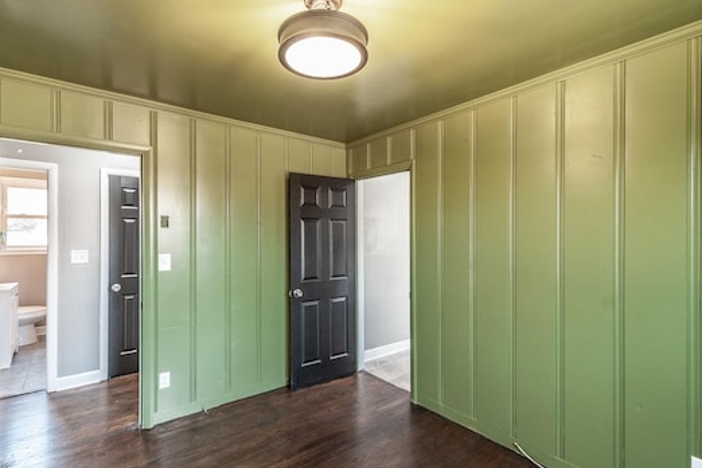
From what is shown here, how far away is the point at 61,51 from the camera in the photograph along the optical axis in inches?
75.5

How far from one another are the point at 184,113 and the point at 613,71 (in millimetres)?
2855

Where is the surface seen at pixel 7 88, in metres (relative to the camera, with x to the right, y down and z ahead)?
(-2.10, -0.89, 2.13)

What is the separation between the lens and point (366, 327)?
13.7ft

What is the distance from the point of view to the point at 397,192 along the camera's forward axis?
4.58m

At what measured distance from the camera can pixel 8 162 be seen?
3090 millimetres

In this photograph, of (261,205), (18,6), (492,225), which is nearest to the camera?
(18,6)

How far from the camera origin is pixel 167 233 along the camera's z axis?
8.93 feet

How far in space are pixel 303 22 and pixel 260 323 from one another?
2.50m

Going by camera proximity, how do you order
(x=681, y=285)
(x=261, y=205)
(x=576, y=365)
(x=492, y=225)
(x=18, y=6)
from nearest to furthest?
(x=18, y=6), (x=681, y=285), (x=576, y=365), (x=492, y=225), (x=261, y=205)

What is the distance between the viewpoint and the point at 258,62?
2.09 m

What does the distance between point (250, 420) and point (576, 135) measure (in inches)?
118

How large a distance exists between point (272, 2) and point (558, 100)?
5.78 ft

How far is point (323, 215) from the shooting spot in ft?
11.6

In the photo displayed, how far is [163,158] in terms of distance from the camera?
2723 millimetres

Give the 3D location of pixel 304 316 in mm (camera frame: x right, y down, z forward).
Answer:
(-454, 796, 3404)

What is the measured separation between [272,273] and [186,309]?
813 mm

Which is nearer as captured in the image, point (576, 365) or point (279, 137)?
point (576, 365)

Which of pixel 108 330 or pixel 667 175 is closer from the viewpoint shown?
pixel 667 175

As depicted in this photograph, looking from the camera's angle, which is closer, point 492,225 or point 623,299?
point 623,299

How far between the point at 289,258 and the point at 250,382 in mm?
1164

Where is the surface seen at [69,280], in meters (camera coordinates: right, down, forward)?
(-2.71, 0.45, 3.32)

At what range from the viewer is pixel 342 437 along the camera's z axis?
2.54 metres
